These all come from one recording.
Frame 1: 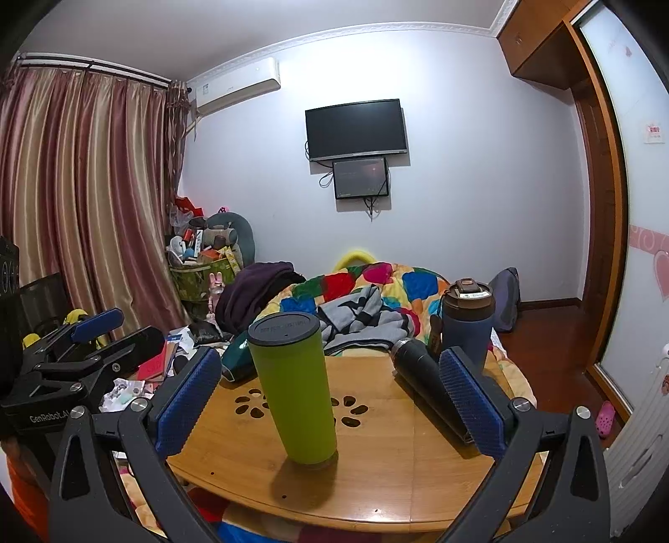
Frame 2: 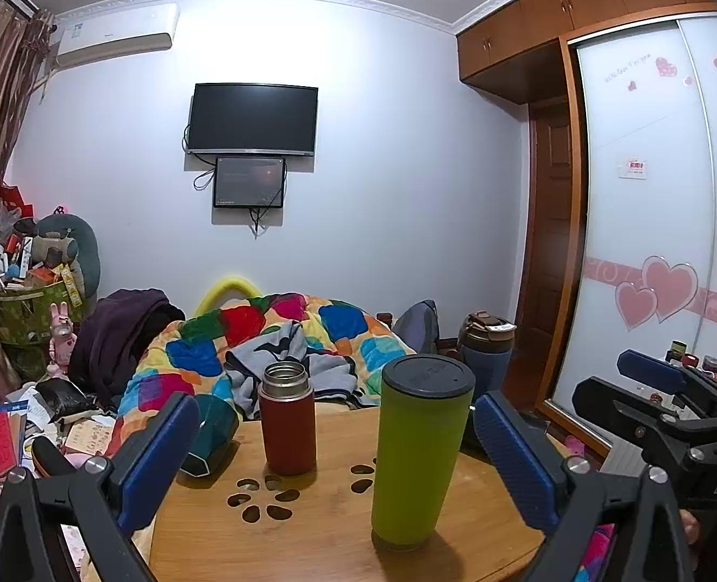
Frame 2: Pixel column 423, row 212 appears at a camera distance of 2.2 meters.
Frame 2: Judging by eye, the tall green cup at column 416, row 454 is 0.2 meters from the camera.
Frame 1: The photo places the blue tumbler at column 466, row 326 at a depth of 0.3 meters.
